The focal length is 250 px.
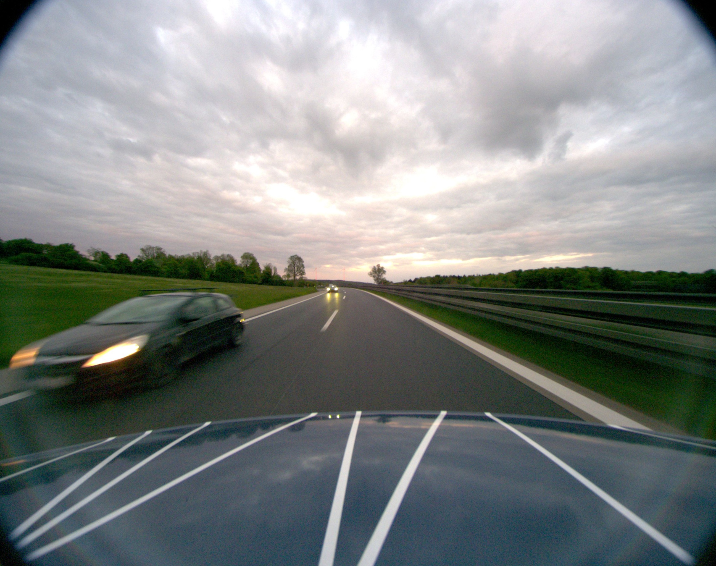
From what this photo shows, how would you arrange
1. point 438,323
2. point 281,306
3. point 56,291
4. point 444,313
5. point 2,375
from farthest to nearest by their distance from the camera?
point 56,291 > point 281,306 > point 444,313 > point 438,323 > point 2,375

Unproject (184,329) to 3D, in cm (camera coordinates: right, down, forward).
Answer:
(-320, 80, 459)

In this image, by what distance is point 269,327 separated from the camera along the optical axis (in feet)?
33.1

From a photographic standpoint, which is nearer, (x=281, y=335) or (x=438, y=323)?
(x=281, y=335)

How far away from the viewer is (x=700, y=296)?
40.7 feet

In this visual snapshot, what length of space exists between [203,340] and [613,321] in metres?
7.08

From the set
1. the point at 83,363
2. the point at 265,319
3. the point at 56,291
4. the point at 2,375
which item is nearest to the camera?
the point at 83,363

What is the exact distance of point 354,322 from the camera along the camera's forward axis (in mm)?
10886

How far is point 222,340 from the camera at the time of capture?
577 centimetres

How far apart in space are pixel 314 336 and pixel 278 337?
121 cm

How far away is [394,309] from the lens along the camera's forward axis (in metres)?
15.3

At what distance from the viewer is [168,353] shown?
158 inches

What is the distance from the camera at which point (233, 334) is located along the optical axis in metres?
6.06

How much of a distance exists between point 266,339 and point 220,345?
2.21 metres

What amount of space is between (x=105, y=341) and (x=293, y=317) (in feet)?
29.4

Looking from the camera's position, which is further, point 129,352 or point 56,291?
point 56,291

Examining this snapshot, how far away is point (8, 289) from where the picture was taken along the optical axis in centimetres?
2405

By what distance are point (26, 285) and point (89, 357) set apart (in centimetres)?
4162

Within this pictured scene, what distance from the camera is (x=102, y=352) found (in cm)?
352

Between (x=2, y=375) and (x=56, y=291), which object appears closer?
(x=2, y=375)

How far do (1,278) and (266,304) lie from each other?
135 ft

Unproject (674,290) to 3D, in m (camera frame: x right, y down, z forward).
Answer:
(17.26, 0.26, 13.79)

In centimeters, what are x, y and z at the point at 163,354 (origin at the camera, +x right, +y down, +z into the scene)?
(-315, 110, 405)
